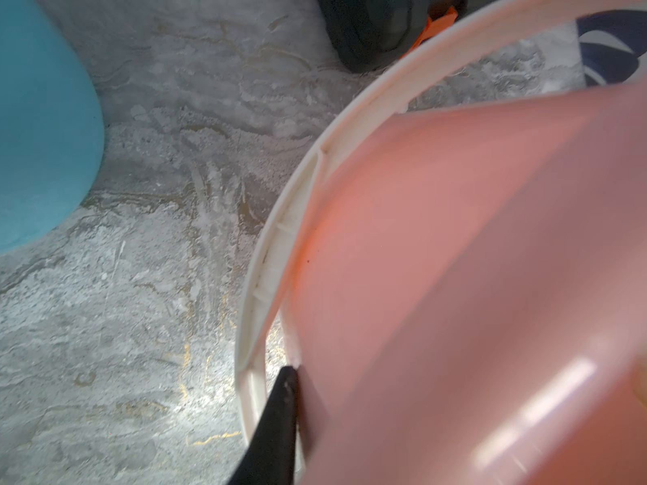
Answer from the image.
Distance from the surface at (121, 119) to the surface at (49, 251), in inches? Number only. 4.4
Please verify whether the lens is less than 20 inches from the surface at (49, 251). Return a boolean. true
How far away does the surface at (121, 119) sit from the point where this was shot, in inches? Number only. 8.2
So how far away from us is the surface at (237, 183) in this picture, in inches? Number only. 9.4
